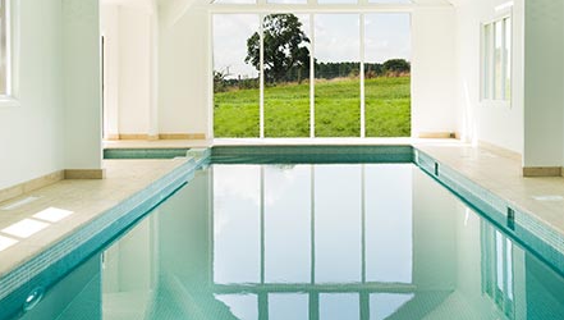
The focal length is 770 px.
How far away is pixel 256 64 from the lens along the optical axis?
52.0ft

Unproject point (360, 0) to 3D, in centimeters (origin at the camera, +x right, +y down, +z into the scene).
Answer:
(152, -311, 1495)

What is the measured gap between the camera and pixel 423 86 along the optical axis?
15004mm

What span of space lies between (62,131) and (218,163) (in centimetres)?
440

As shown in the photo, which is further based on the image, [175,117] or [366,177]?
[175,117]

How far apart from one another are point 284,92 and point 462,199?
295 inches

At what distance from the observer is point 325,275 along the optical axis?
5.33 m

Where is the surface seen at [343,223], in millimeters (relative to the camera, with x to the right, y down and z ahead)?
(593, 611, 7424)

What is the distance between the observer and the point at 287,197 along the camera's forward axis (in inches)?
357

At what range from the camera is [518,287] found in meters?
5.03

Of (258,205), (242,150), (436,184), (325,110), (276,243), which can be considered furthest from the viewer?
(325,110)

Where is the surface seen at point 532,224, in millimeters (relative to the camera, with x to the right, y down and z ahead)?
(2113, 545, 6421)

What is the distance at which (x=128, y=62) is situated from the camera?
569 inches

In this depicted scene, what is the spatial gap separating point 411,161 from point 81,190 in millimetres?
6716

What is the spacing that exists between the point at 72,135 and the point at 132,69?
214 inches

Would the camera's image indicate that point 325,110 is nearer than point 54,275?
No

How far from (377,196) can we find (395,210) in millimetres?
1033

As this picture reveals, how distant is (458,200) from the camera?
882cm

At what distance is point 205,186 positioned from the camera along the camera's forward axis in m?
10.0

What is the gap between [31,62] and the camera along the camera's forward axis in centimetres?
829

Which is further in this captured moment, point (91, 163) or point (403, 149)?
point (403, 149)

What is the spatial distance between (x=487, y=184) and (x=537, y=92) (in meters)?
1.43

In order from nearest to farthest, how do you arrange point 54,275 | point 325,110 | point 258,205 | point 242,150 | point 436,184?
point 54,275
point 258,205
point 436,184
point 242,150
point 325,110
